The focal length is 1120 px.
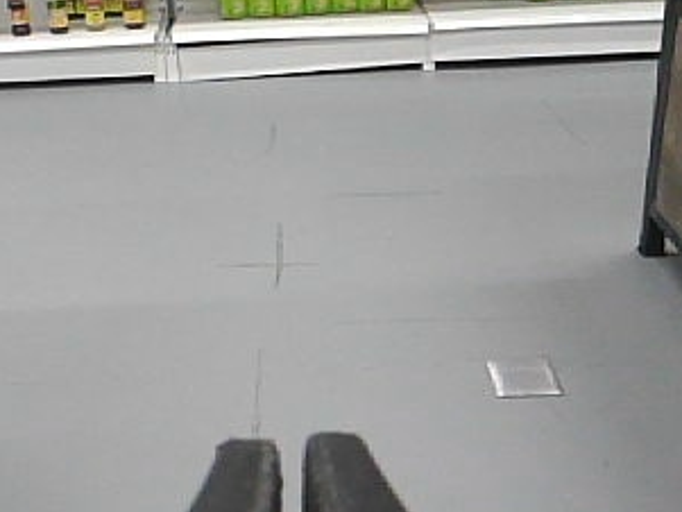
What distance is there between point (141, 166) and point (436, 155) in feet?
2.707

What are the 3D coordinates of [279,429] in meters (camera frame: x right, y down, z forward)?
(-0.104, 0.292, 1.883)

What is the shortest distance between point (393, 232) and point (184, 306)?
1.910ft

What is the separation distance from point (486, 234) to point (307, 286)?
48.7 cm

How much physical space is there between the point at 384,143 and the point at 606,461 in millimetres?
1622

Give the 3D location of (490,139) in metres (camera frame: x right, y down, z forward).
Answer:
(0.428, -0.336, 3.256)

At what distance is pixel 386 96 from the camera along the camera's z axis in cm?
369.1

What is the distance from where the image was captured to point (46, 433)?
1879mm

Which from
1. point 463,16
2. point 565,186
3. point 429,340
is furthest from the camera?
point 463,16

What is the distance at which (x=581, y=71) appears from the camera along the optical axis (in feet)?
12.693

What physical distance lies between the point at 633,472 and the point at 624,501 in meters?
0.083

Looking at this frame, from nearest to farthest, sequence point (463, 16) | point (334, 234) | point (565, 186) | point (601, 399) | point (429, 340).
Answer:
point (601, 399) < point (429, 340) < point (334, 234) < point (565, 186) < point (463, 16)

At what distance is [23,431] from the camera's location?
1887 millimetres

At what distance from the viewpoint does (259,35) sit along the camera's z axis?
390.0cm

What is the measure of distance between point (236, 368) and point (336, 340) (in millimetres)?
208

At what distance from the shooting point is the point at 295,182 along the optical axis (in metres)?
2.973

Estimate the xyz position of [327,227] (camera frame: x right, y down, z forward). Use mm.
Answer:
(-34, -67, 2678)

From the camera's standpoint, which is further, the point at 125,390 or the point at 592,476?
the point at 125,390

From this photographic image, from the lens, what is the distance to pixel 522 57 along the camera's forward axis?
13.062ft

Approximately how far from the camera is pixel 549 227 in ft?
8.671

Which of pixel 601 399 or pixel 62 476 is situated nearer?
pixel 62 476

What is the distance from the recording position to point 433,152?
124.76 inches

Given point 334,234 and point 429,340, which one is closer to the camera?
point 429,340
